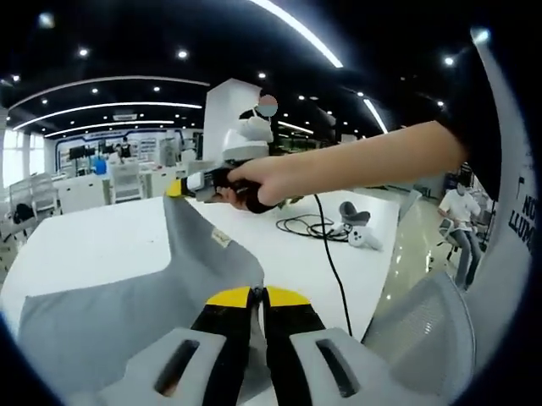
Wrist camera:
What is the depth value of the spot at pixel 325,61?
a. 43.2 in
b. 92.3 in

b

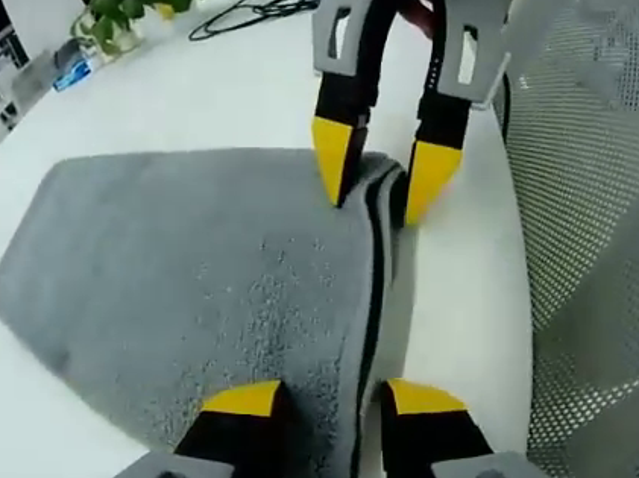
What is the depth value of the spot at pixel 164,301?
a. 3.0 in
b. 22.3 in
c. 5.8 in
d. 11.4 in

c

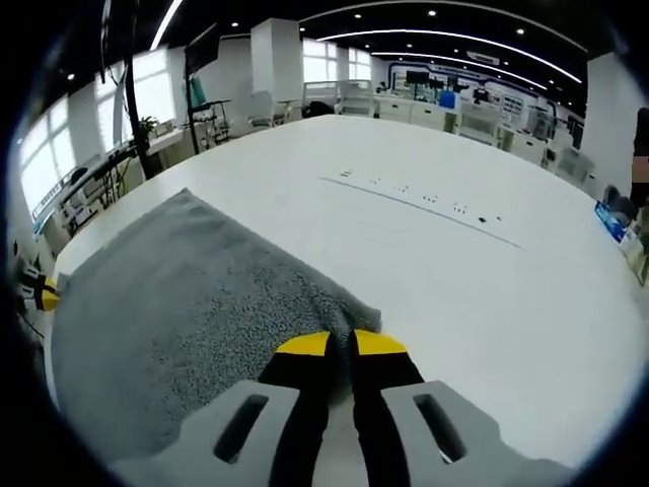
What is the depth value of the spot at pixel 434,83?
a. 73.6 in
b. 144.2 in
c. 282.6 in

b

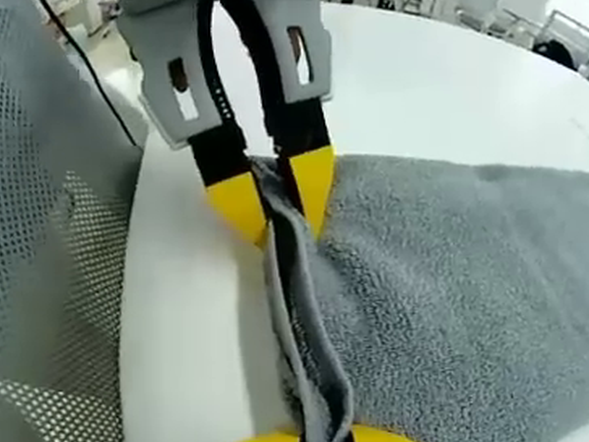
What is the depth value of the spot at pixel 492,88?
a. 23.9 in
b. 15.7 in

b

